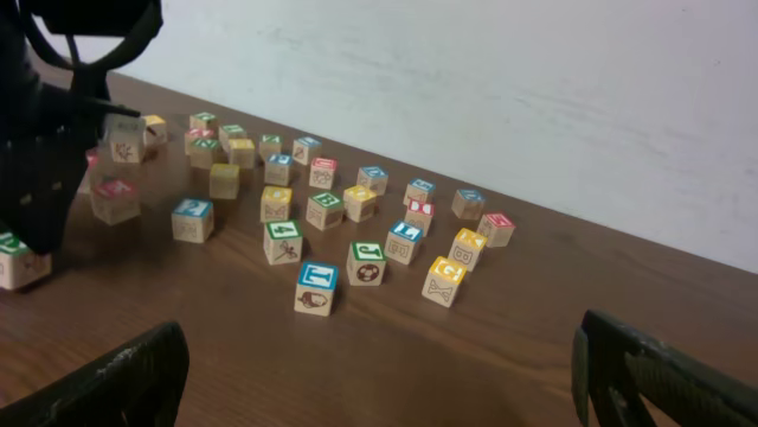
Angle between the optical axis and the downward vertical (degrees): 60 deg
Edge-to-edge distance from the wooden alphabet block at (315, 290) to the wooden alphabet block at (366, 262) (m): 0.027 meters
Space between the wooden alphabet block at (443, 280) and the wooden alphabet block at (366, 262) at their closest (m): 0.040 meters
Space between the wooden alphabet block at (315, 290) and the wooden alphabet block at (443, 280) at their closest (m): 0.088 meters
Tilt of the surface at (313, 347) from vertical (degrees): 90 deg
